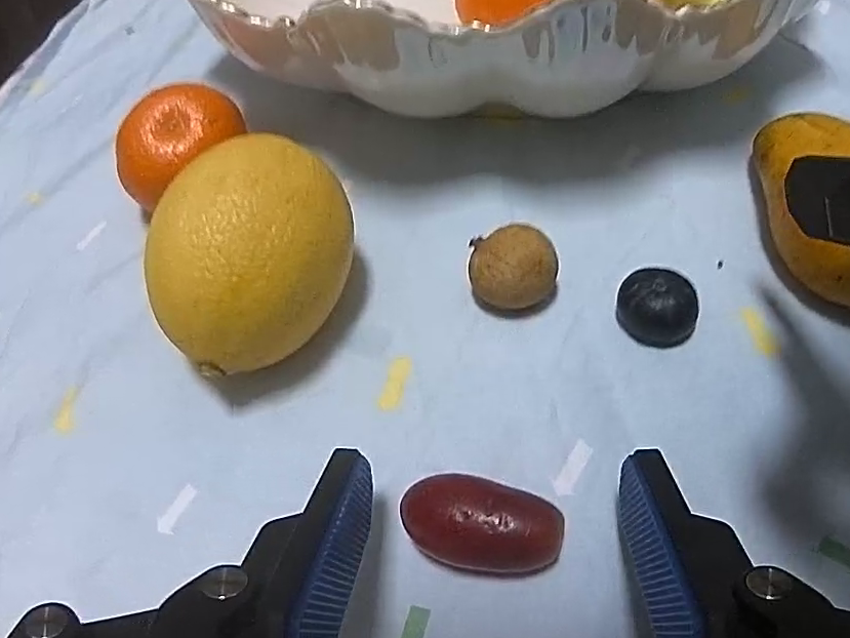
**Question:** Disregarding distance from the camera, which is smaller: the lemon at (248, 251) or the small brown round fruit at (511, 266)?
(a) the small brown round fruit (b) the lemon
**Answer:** a

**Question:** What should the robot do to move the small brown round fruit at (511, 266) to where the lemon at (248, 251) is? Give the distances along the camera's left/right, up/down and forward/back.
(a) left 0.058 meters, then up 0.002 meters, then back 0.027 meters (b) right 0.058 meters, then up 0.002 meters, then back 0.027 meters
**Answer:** a

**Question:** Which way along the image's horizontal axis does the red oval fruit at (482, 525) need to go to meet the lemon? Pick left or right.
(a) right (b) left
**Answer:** b

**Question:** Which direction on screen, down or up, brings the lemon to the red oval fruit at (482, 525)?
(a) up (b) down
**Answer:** b

